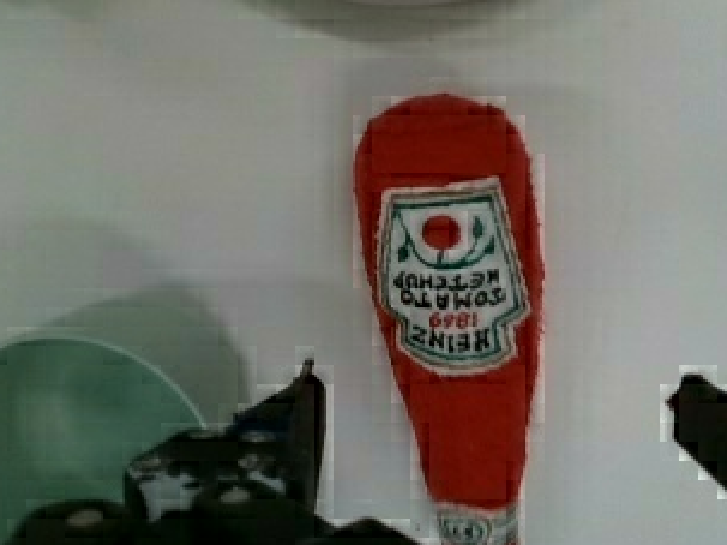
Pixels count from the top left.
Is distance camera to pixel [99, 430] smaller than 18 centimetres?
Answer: nope
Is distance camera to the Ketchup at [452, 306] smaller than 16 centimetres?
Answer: nope
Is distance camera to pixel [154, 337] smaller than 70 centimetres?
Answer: yep
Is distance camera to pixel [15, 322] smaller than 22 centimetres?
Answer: nope
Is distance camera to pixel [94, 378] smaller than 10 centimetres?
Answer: nope
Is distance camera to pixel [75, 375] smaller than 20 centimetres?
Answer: nope
